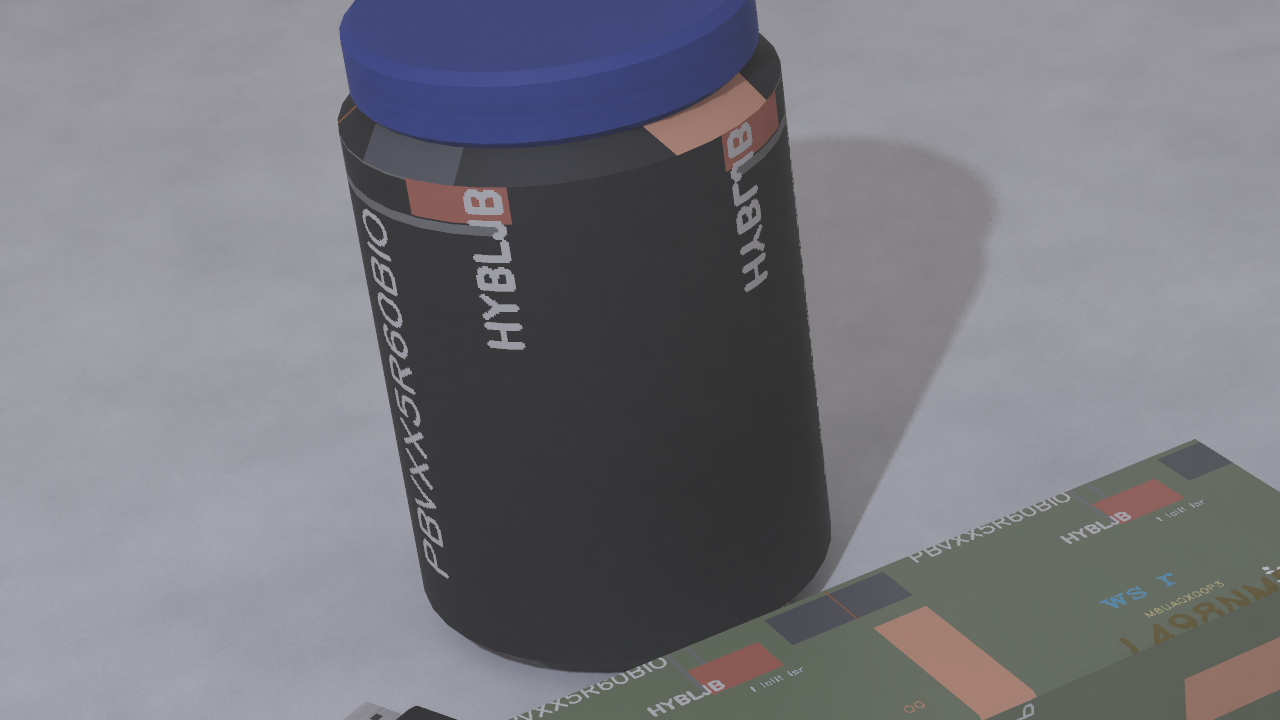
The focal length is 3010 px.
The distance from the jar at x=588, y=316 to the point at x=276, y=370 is 0.191 m.
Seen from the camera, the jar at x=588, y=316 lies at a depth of 0.545 m.
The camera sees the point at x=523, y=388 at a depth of 0.553 m.
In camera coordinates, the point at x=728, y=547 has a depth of 0.575 m.
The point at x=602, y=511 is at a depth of 0.564 m.
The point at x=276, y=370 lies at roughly 0.718 m from the camera.
